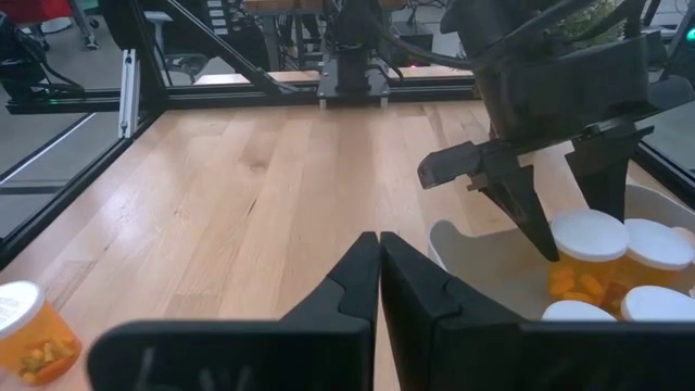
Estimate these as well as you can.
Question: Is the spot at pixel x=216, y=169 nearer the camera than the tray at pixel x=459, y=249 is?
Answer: No.

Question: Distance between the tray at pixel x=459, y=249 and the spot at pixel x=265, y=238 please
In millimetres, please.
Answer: Around 192 millimetres, point to point.

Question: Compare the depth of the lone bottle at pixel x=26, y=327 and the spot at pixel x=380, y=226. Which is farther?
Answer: The spot at pixel x=380, y=226, I'd say.

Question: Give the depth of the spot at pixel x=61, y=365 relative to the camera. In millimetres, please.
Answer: That's 256 millimetres.

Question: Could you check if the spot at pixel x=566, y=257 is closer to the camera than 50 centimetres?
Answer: Yes.

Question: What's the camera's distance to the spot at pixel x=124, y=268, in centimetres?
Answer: 33.5 centimetres from the camera.

